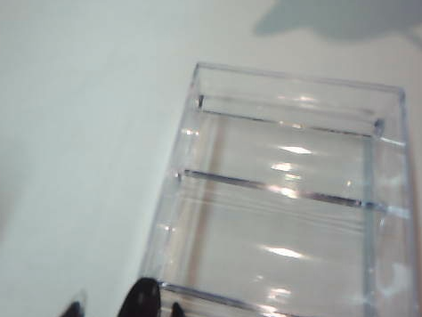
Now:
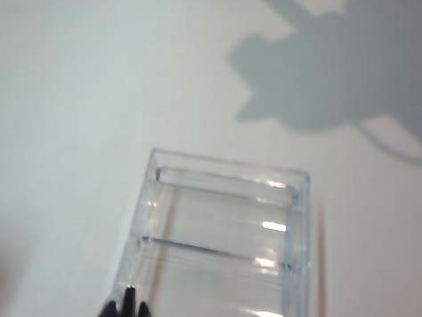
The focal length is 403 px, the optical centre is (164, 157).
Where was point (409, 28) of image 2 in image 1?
out of view
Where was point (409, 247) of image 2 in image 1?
out of view
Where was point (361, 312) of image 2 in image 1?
out of view
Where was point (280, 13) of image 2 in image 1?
out of view
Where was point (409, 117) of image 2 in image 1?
out of view
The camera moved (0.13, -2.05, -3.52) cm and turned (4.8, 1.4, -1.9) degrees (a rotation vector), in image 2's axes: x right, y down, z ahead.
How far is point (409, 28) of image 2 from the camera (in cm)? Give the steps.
Match in image 1: out of view, so can't triangulate
Depth ≈ 28.0 cm
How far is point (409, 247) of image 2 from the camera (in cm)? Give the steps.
Match in image 1: out of view, so can't triangulate
Depth ≈ 18.9 cm
